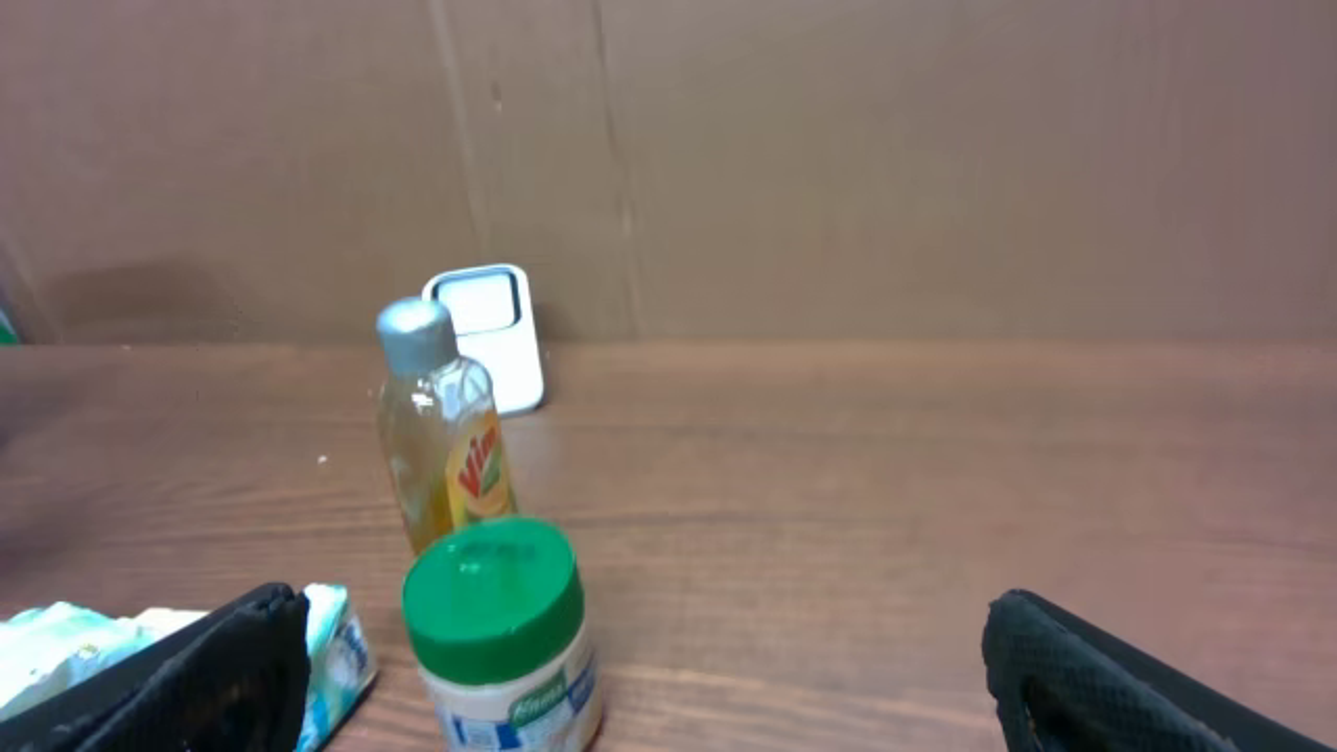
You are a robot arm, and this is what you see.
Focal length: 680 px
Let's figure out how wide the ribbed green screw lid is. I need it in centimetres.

6.1 cm or so.

